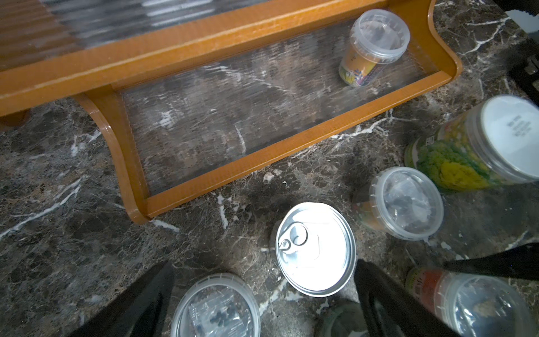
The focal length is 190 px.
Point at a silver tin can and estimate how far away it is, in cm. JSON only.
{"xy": [313, 240], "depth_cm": 17.6}
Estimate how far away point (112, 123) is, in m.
0.208
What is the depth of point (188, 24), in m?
0.111
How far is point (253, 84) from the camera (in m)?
0.293
